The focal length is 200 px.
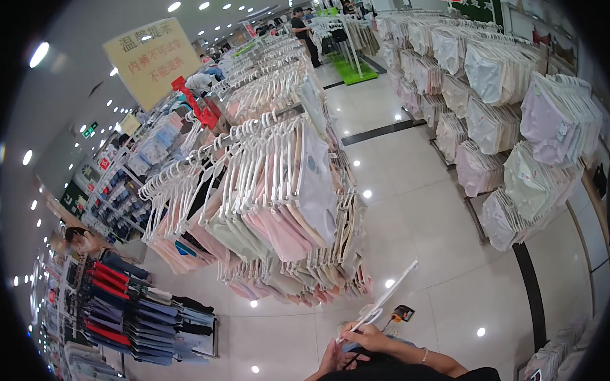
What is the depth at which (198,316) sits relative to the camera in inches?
41.64

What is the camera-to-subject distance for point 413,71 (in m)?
1.298

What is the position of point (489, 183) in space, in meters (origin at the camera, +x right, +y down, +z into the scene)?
(1.115, -0.058, 0.854)

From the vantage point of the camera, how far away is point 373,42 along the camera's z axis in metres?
2.227

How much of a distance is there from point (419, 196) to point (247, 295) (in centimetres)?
142.5

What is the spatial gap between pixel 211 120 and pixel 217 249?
338mm

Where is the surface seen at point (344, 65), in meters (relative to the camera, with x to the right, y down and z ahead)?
(0.705, -2.305, 3.166)

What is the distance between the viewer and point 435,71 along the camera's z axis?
1034 millimetres

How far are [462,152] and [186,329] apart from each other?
2153 millimetres

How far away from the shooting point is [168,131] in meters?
1.572

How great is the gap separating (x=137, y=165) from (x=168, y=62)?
1.856 metres

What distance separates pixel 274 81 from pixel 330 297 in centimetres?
97.6

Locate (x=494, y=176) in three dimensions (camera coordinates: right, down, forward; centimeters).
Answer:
(112.1, -9.9, 80.8)

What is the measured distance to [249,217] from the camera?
0.336 meters

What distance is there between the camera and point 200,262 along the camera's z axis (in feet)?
1.611

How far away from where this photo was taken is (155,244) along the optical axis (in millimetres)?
440

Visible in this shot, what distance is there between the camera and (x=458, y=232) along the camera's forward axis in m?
1.120

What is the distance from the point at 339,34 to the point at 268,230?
9.703 feet
